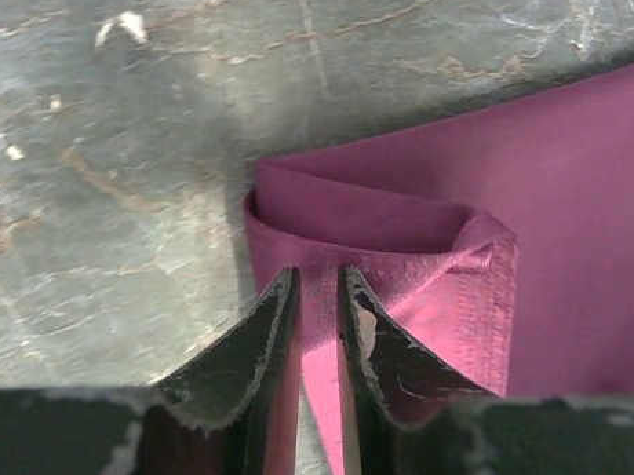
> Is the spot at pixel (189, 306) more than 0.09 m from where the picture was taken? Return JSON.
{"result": true}
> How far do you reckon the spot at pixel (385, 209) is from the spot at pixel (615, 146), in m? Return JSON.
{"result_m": 0.111}
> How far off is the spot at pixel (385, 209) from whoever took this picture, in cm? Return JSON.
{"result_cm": 15.8}
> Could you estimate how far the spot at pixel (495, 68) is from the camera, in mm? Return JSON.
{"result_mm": 184}
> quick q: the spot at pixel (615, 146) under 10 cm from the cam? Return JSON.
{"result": false}
